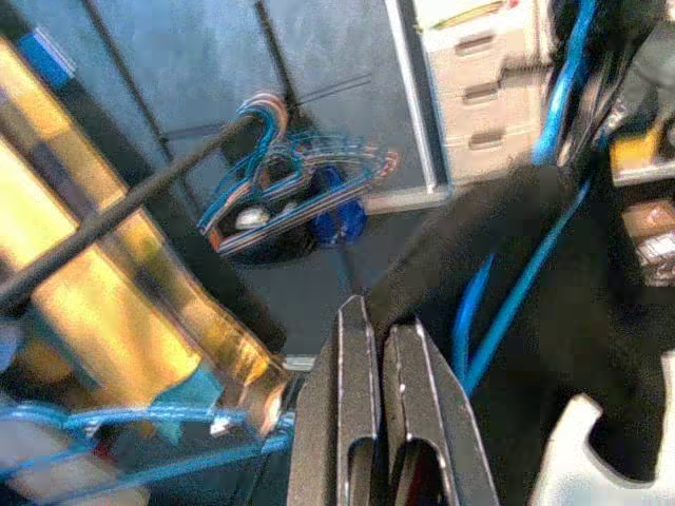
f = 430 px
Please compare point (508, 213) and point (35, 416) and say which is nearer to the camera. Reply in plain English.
The nearer one is point (508, 213).

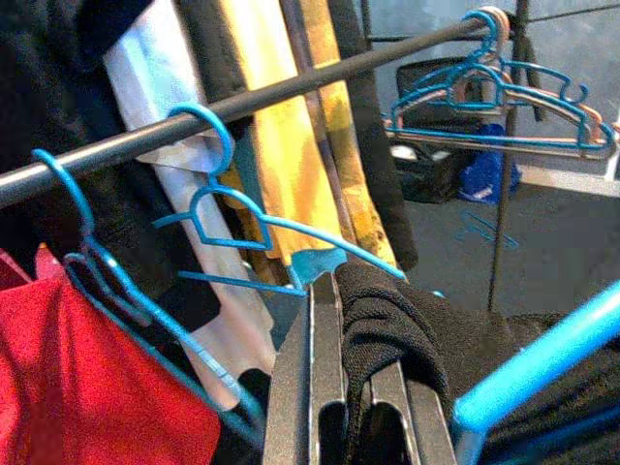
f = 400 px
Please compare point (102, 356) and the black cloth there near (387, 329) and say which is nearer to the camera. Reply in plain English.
The nearer one is the black cloth there near (387, 329).

